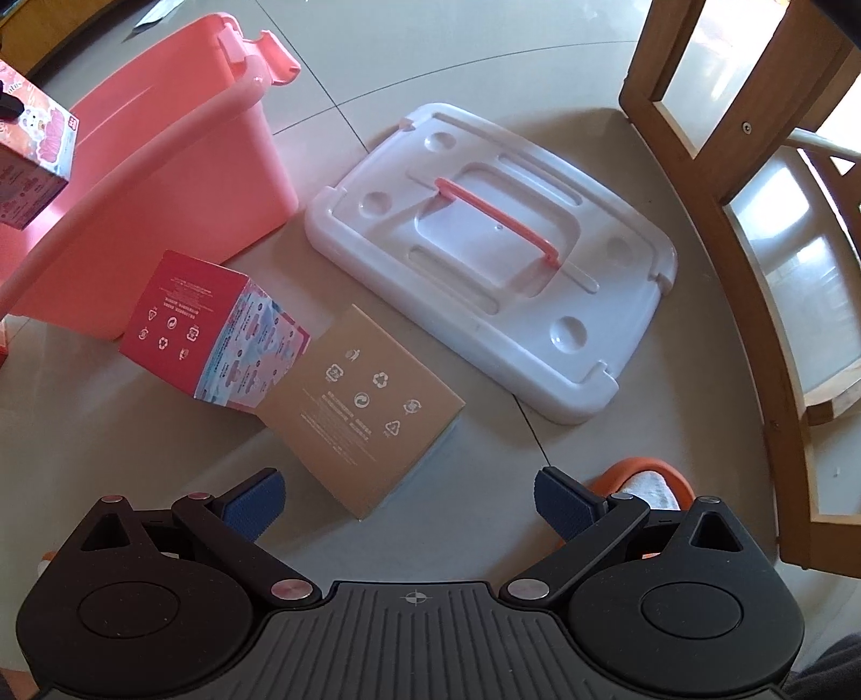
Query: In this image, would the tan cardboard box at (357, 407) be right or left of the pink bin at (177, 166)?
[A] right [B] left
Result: [A] right
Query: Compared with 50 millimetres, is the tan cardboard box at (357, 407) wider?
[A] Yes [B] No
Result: [A] Yes
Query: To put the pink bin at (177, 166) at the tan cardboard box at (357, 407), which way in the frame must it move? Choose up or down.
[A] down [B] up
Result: [A] down
